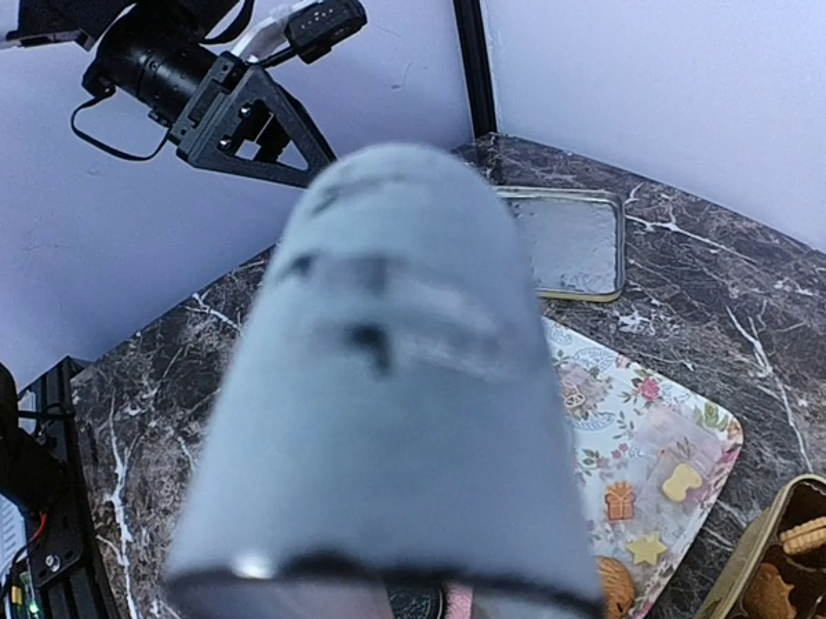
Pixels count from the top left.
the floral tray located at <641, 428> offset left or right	0.143 meters right
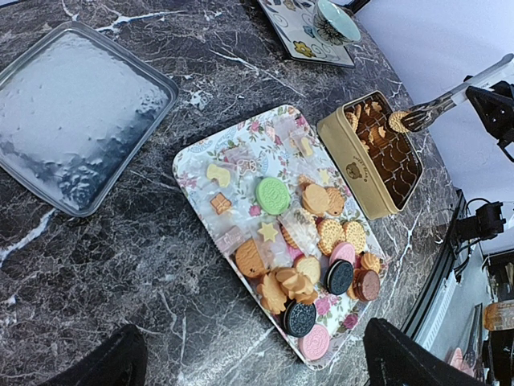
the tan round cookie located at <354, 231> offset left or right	0.142 meters right
